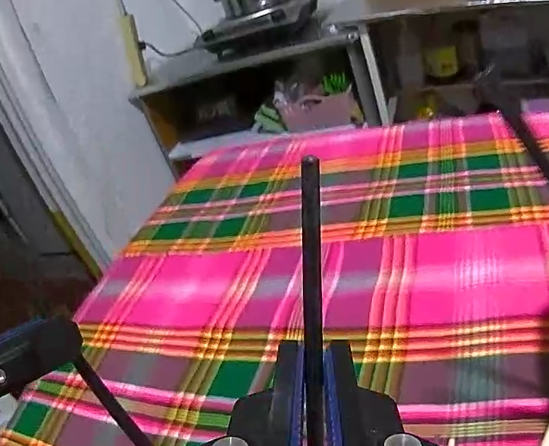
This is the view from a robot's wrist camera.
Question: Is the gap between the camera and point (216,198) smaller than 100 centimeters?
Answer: yes

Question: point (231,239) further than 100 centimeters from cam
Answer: no

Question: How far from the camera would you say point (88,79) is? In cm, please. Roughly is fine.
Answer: 128

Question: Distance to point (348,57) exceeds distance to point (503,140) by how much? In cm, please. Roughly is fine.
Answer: 69

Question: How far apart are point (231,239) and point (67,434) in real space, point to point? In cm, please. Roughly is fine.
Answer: 26

